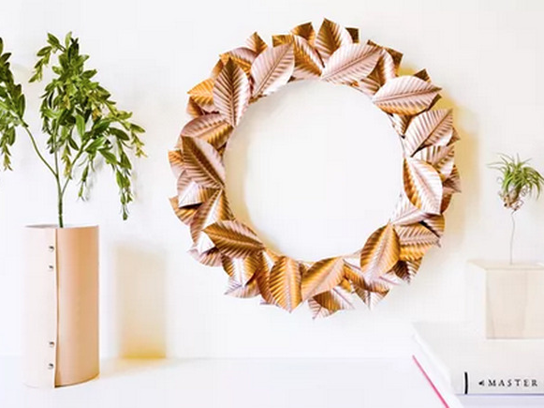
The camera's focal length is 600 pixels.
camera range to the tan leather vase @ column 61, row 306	605 mm
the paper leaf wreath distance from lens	658 mm
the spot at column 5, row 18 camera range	695 mm
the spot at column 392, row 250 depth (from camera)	653 mm
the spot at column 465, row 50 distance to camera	690 mm
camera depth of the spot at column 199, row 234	662 mm
